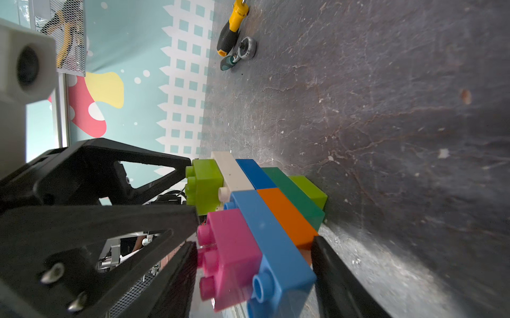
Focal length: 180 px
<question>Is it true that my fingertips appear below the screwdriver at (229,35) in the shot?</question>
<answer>Yes.</answer>
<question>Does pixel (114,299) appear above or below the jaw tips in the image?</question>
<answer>Pixel (114,299) appears below the jaw tips in the image.</answer>
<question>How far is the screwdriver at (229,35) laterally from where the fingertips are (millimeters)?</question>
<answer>Approximately 45 millimeters to the left.</answer>
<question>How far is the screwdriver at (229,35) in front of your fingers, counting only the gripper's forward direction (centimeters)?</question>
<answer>Something like 34.4 centimeters.</answer>
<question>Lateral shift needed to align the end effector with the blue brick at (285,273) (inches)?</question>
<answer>0.6 inches to the right, more or less.</answer>
